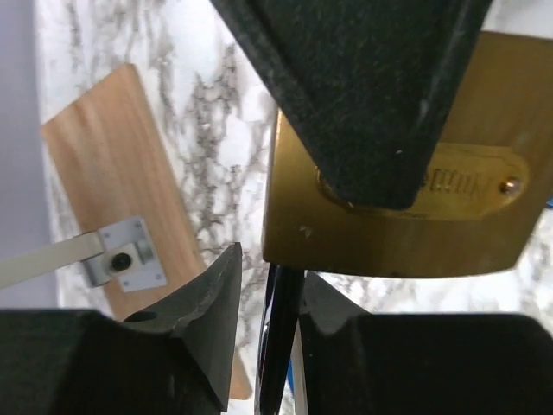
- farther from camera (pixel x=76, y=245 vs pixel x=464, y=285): Pixel x=76, y=245.
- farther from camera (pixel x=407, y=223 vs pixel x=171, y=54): Pixel x=171, y=54.
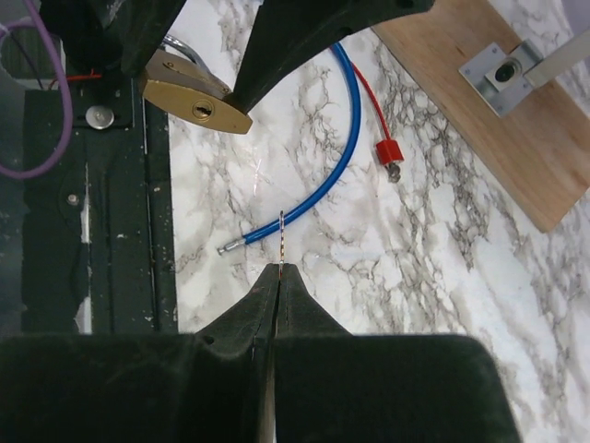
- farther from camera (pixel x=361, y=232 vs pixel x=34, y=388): Pixel x=361, y=232.
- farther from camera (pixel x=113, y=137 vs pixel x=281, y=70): Pixel x=113, y=137.
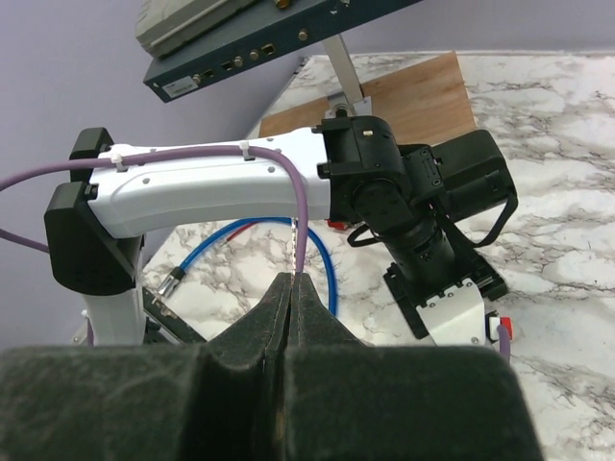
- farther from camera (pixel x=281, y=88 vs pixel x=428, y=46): Pixel x=281, y=88.
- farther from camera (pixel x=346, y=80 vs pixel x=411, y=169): Pixel x=346, y=80.
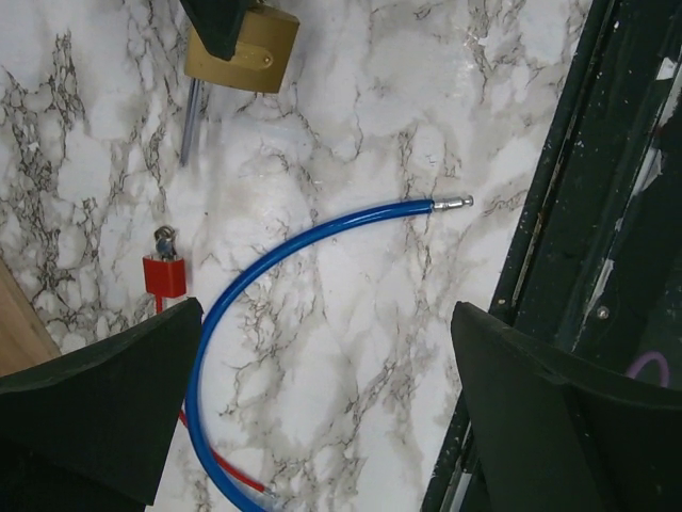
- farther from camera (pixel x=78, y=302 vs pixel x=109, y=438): Pixel x=78, y=302.
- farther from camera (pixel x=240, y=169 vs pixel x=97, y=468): Pixel x=240, y=169.
